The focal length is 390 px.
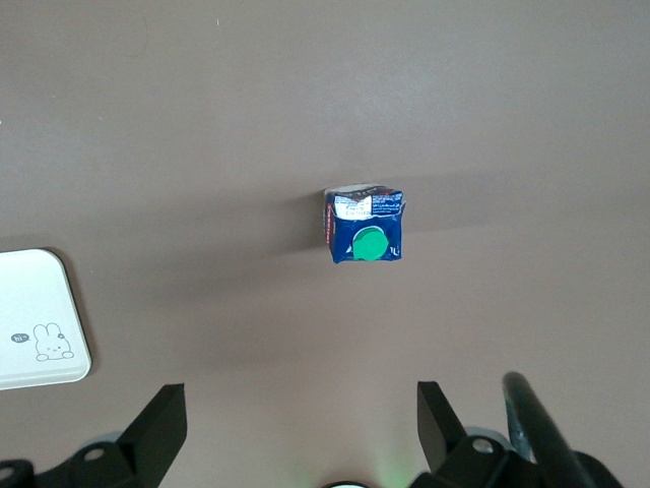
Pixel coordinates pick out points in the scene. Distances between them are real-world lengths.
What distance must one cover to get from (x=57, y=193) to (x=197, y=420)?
41.6cm

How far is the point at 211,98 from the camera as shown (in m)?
0.522

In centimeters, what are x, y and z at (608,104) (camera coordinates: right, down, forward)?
(38.0, -19.1, 52.6)

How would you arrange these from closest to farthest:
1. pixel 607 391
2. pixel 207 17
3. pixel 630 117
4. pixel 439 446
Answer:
pixel 439 446
pixel 207 17
pixel 630 117
pixel 607 391

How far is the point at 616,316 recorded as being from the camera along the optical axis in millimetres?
609

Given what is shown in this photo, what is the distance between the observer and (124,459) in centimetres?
10.6

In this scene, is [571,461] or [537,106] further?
[537,106]

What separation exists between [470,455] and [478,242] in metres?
0.514

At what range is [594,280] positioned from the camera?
1.945 feet

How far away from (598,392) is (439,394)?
68.6 centimetres

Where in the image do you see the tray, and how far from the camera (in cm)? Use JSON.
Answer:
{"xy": [36, 320], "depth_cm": 59.7}

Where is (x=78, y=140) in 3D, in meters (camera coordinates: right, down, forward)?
(-0.342, -0.144, 0.535)

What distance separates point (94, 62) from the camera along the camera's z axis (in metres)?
0.510

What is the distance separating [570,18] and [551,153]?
16.7cm

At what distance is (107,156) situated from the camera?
54.1 cm

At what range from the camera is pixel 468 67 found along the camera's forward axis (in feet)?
1.686

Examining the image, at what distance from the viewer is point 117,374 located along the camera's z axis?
2.071 ft

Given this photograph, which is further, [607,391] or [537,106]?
[607,391]
